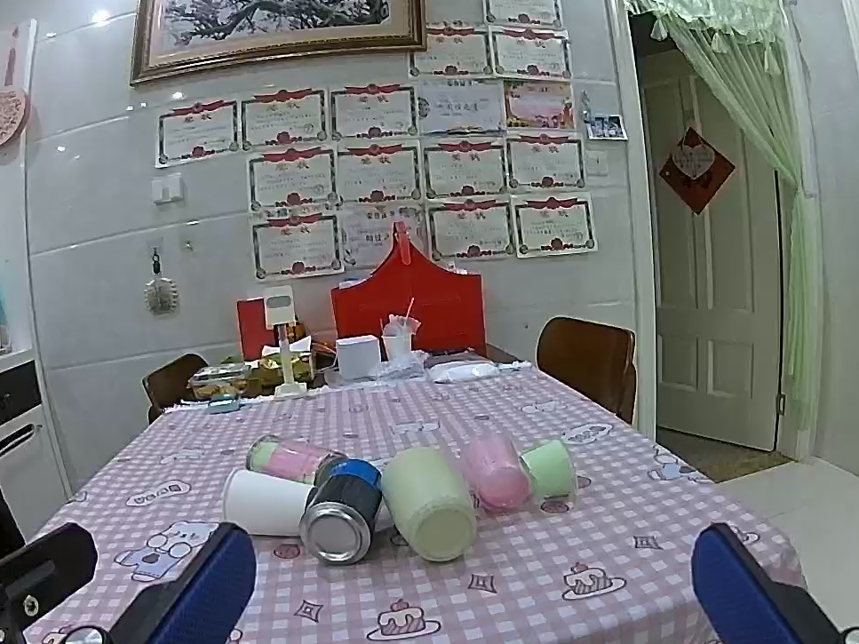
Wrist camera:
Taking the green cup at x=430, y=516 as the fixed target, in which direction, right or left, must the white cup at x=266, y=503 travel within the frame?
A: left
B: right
B

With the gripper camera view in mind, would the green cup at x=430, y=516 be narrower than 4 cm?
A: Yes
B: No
B

